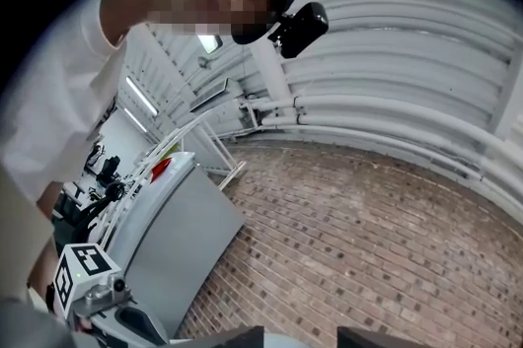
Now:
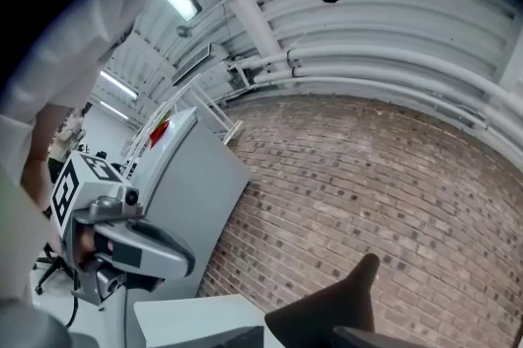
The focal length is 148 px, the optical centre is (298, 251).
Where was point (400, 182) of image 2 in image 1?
[388, 242]
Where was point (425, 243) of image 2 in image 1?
[410, 305]
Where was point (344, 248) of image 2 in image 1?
[326, 307]
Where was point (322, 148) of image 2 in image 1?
[315, 201]
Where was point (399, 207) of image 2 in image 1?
[385, 268]
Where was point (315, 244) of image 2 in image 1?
[297, 300]
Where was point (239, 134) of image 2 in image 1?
[241, 174]
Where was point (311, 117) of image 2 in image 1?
[309, 167]
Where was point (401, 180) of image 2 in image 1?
[389, 240]
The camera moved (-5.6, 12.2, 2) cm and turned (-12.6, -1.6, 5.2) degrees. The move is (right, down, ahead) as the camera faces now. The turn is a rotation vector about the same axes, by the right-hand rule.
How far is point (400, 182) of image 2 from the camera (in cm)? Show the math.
In image 1: (388, 242)
Lens distortion: too large to triangulate
Estimated depth ≈ 69.1 cm
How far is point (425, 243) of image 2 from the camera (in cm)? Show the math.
In image 1: (410, 305)
Lens distortion: too large to triangulate
Estimated depth ≈ 61.6 cm
